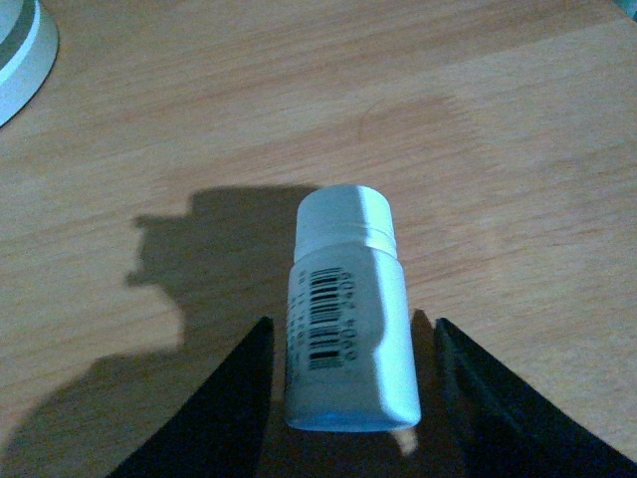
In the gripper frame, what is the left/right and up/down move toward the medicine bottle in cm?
left by 0.1 cm / up by 1.2 cm
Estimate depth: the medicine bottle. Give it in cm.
8.4 cm
